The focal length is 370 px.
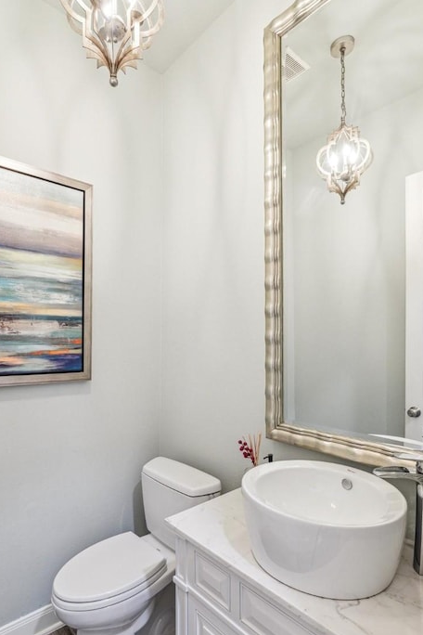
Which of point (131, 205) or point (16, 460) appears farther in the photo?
point (131, 205)

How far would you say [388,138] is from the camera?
1.22 metres

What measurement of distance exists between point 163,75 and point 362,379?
195cm

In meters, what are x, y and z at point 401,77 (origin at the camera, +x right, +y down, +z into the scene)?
(0.57, -0.72, 1.20)

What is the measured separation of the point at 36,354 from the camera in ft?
5.24

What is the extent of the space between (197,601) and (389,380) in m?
0.89

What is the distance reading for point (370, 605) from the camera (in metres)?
0.80

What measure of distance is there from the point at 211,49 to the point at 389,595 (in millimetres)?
2207

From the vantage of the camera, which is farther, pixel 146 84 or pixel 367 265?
pixel 146 84

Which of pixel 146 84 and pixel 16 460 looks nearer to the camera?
pixel 16 460

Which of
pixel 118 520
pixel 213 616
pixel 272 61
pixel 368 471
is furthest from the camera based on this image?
pixel 118 520

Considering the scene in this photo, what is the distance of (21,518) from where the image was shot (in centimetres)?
153

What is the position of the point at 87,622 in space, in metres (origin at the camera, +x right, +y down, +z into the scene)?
(-0.43, 1.06, 1.21)

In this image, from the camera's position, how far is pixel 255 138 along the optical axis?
5.30 ft

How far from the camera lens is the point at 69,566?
1403 mm

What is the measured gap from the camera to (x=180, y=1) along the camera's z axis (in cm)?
175

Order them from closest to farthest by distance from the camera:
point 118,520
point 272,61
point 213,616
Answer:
point 213,616
point 272,61
point 118,520

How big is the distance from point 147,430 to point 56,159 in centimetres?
141

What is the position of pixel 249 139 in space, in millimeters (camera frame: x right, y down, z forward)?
(156, -746, 1647)

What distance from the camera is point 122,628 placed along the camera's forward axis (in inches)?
52.4

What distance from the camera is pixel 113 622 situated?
1.25 meters

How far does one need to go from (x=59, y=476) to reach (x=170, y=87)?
2.09 m

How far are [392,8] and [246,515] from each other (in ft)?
5.06
